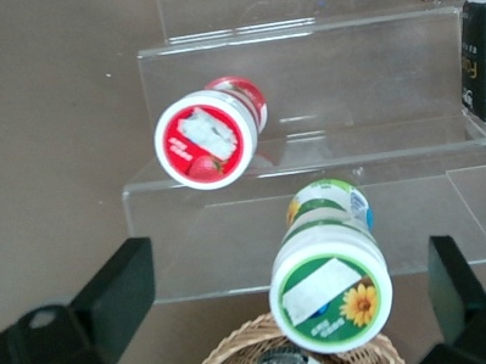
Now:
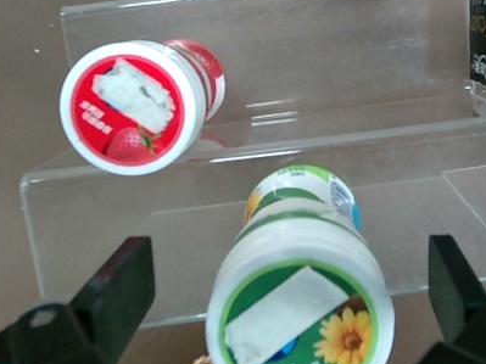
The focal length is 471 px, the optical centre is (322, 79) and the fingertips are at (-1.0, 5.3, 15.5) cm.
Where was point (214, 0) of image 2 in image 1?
[257, 44]
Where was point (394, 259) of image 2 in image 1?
[399, 248]
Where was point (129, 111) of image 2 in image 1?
[204, 144]
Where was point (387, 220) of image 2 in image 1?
[394, 219]
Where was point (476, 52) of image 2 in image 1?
[465, 86]
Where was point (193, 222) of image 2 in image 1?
[248, 220]
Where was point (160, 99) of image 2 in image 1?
[226, 136]
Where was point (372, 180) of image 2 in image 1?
[382, 188]
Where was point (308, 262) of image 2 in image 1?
[335, 255]
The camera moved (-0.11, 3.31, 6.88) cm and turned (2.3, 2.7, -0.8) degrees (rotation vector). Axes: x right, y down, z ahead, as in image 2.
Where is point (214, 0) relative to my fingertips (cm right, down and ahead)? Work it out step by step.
Match in image 1: (257, 44)
Lens distortion: small
Without the rotation = (257, 44) rotated by (-2.3, -2.7, 0.8) degrees = (235, 62)
Disparity in y = 62 - 0 = 62 px
Pixels from centre = 62 - 79 = -17 px
Depth = (focal length · move down - pixels from centre · move ahead) / disparity = (471 · 3.31 - (-17) · 6.88) / 62 = (1559.01 - (-116.96)) / 62 = 1675.97 / 62 = 27.0 cm
Right of the camera = (x - centre x) · depth / focal length = (214 - 322) · 27.0 / 471 = -6.2 cm
Down from the camera = (y - centre y) · depth / focal length = (0 - 79) · 27.0 / 471 = -4.5 cm
From the fingertips = (right, down, depth) - fingertips = (-6.2, -4.5, 27.0) - (-1.0, 5.3, 15.5) = (-5.2, -9.8, 11.5) cm
If I closed now, would that point be between the fingertips? no
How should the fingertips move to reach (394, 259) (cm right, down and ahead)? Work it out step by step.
Match in image 1: (399, 248)
Lens distortion: small
Without the rotation = (399, 248) rotated by (-2.3, -2.7, 0.8) degrees = (375, 269)
Disparity in x = 375 - 394 = -19 px
Pixels from centre = 375 - 322 = 53 px
Depth = (focal length · move right - pixels from centre · move ahead) / disparity = (471 · (-0.11) - 53 · 6.88) / (-19) = (-51.81 - 364.64) / (-19) = -416.45 / (-19) = 21.9 cm
Right of the camera = (x - centre x) · depth / focal length = (394 - 322) · 21.9 / 471 = 3.3 cm
Down from the camera = (y - centre y) · depth / focal length = (259 - 79) · 21.9 / 471 = 8.4 cm
From the fingertips = (right, down, depth) - fingertips = (3.3, 8.4, 21.9) - (-1.0, 5.3, 15.5) = (4.3, 3.1, 6.4) cm
If I closed now, would that point be between the fingertips? no
